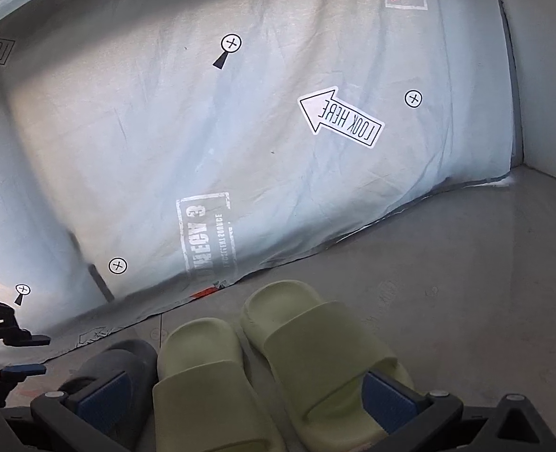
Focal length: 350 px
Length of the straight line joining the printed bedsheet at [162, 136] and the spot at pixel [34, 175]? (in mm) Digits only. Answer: 195
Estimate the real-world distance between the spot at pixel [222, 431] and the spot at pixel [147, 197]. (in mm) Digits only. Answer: 357
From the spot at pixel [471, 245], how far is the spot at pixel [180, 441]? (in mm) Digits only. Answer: 444
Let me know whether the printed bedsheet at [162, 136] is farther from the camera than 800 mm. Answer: No
